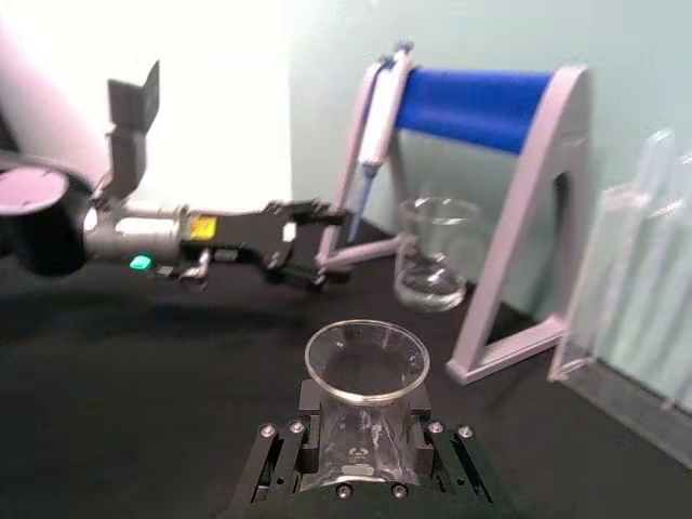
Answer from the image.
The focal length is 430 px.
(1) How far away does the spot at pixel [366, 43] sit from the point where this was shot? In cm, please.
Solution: 70.7 cm
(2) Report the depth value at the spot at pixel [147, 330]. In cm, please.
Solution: 46.1 cm
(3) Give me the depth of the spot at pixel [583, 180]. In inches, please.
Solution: 14.5 in
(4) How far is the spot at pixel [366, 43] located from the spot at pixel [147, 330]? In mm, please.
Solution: 561 mm
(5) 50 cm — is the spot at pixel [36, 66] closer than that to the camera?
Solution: nope
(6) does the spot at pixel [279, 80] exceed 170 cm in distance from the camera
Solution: nope
